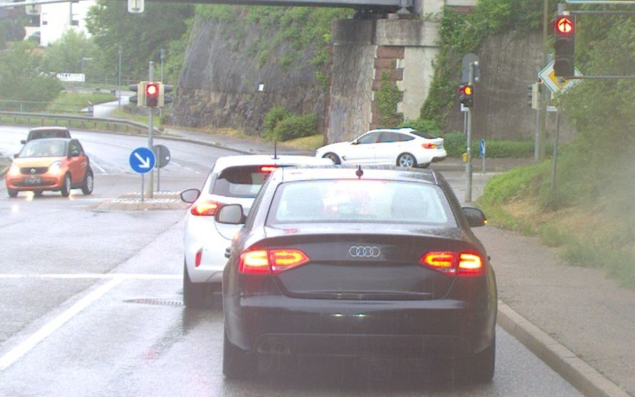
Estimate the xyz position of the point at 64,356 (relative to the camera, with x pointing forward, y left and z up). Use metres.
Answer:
(15.26, 1.72, -1.07)

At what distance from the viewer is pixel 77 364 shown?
1450cm

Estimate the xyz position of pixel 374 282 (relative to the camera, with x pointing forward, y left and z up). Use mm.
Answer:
(13925, -359, -519)

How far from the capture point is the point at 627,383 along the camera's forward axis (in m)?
12.9

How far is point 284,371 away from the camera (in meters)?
13.9

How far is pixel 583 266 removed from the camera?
2465cm

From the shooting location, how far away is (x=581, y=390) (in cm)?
1324

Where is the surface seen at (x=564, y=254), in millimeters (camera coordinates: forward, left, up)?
(27469, -3042, -681)

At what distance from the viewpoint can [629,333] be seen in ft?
53.5

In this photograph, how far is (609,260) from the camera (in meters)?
26.4

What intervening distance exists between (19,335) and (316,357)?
10.8ft

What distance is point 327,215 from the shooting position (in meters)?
13.8

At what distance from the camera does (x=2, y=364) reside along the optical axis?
573 inches

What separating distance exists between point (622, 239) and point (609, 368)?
50.1 feet
